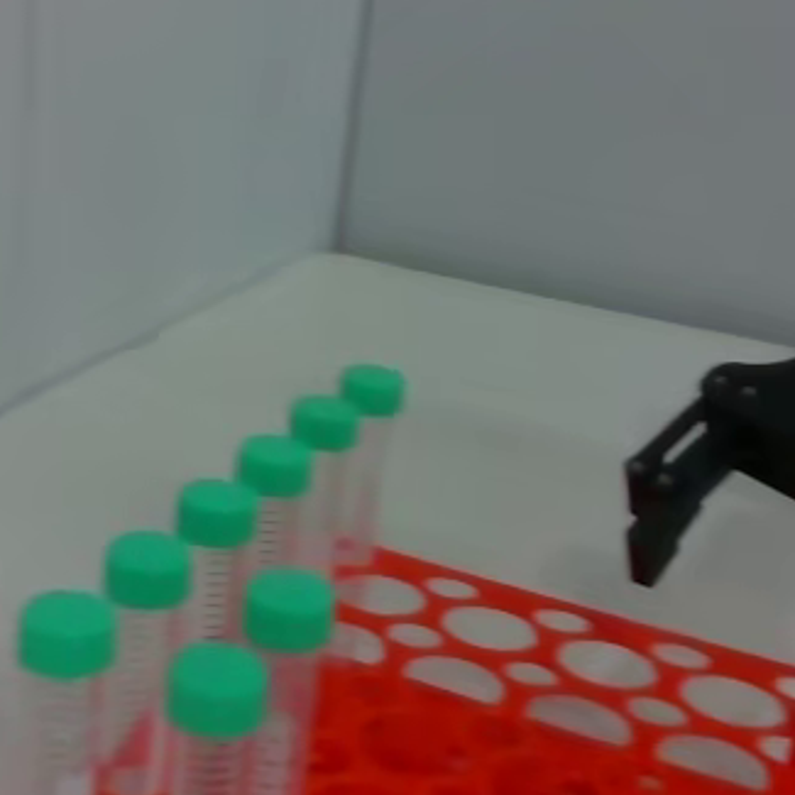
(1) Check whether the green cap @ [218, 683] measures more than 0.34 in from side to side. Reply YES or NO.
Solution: YES
